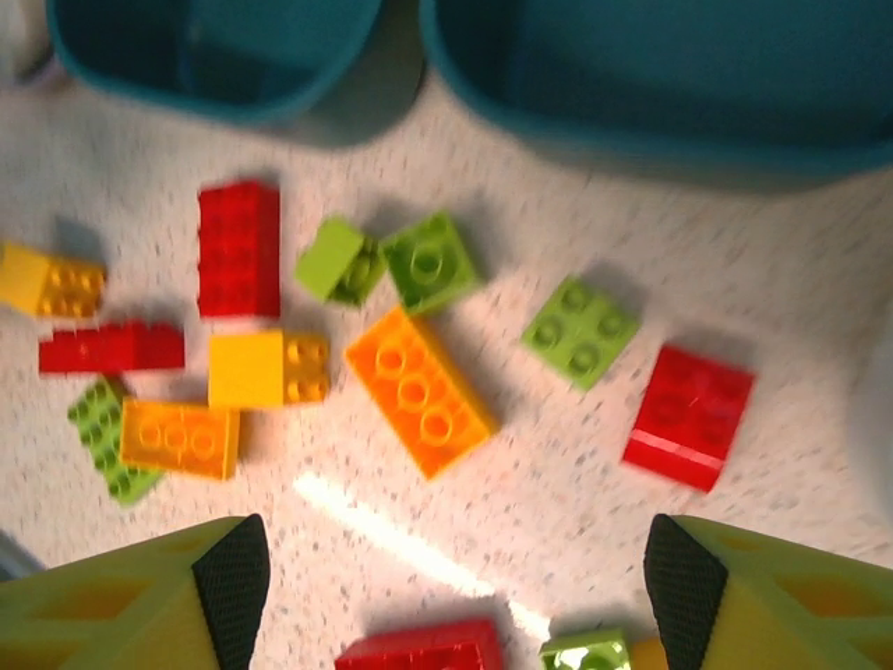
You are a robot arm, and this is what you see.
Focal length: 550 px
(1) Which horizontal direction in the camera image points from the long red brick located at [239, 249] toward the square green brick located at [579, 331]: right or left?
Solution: Right.
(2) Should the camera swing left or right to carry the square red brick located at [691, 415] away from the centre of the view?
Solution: Left.
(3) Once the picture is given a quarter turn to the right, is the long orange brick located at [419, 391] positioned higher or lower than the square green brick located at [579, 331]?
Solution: Higher.
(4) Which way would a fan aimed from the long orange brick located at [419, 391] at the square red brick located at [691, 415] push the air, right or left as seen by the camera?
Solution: Right.
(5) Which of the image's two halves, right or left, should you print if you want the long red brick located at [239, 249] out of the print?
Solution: Right.
